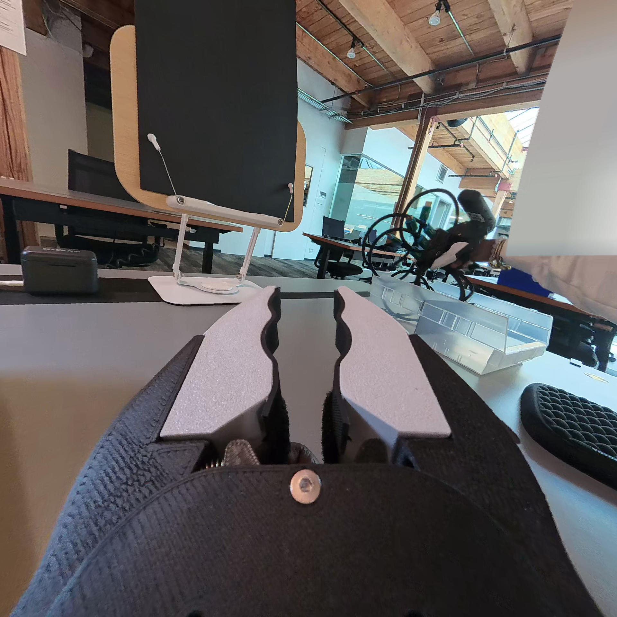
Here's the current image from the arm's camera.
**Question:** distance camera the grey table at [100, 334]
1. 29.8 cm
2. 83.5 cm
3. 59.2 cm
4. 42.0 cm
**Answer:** 1.

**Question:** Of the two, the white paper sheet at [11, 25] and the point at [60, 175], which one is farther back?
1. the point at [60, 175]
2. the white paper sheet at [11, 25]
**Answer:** 1.

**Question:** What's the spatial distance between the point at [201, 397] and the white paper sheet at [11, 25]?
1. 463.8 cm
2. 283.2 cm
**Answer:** 2.

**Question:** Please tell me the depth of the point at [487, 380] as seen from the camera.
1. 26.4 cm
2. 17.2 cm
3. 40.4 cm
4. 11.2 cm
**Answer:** 3.

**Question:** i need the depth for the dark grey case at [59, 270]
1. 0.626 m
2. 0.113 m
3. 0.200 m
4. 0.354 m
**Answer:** 4.

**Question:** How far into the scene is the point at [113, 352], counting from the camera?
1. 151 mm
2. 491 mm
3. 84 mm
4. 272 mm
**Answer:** 4.

